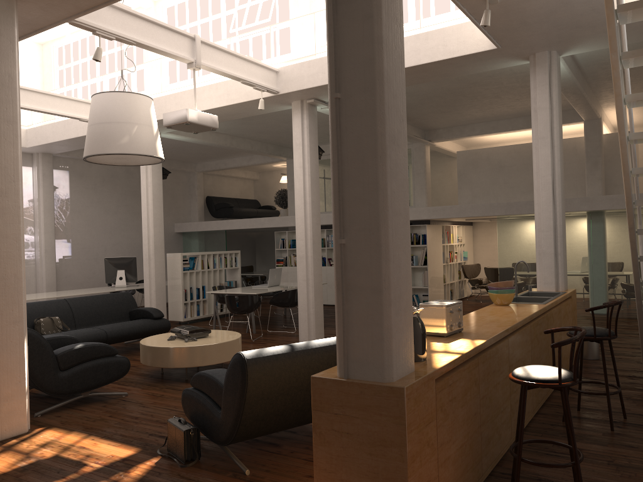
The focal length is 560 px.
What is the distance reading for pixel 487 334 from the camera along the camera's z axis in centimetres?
509

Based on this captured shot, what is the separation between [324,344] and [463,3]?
464cm

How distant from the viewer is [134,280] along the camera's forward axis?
644 inches

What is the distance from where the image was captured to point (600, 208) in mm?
13433

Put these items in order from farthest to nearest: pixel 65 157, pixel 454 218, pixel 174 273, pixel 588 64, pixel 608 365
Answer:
pixel 65 157, pixel 454 218, pixel 174 273, pixel 588 64, pixel 608 365

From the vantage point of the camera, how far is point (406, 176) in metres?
3.76

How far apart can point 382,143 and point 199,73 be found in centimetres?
1117

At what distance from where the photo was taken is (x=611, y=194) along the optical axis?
1461 cm

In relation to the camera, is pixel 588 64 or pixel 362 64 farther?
pixel 588 64

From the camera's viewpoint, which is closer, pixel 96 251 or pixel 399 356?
pixel 399 356

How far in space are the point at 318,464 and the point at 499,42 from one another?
7.06 m

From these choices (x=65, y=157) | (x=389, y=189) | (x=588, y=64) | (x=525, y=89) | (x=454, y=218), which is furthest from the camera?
(x=65, y=157)

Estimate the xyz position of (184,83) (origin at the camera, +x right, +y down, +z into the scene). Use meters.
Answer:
(-3.37, -3.89, 13.76)

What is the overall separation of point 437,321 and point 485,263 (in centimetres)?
1548

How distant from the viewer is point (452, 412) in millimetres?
4048

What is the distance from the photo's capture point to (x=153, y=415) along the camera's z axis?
6.86 meters

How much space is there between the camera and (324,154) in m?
18.7

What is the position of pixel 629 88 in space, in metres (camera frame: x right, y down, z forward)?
(3.59, -1.78, 6.50)

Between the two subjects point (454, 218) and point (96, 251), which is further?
point (96, 251)

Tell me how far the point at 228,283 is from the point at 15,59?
10.3 meters

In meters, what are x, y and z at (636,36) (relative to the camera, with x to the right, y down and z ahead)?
(4.72, -3.06, 8.34)

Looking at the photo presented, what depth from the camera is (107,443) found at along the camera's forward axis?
19.4 feet

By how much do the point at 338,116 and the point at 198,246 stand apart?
1824 cm
